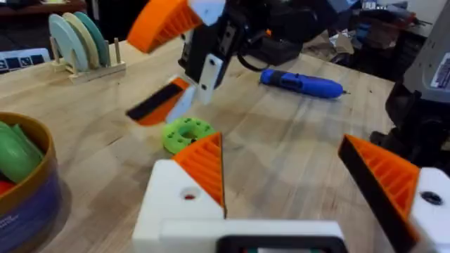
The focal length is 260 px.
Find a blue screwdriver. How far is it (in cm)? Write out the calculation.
Position in the image: (322, 88)
Opposite edges: (302, 92), (305, 75)
Size in pixels = sqrt((305 - 302)**2 + (92 - 75)**2) = 17 px
True size ~ 4.3 cm
Distance = focal length * true size / size in pixels = 260 * 4.3 / 17 = 65.8 cm
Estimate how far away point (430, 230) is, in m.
0.096
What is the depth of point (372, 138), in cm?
51.4
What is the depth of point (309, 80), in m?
0.629
